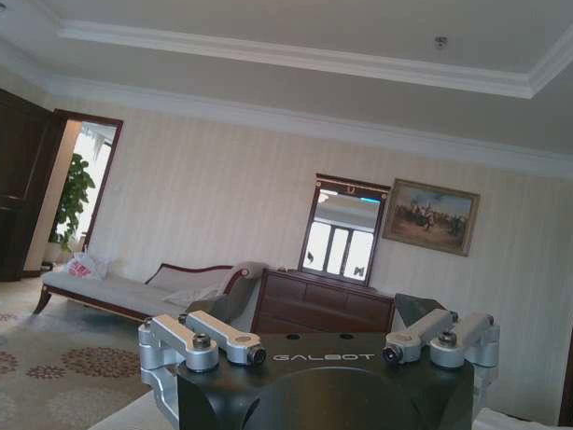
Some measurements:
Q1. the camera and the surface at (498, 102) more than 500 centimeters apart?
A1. no

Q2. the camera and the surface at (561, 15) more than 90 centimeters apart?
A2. yes

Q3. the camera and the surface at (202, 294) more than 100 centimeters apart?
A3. yes

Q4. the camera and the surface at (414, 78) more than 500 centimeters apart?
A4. no

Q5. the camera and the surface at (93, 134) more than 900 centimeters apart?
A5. no

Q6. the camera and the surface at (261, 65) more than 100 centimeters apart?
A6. yes

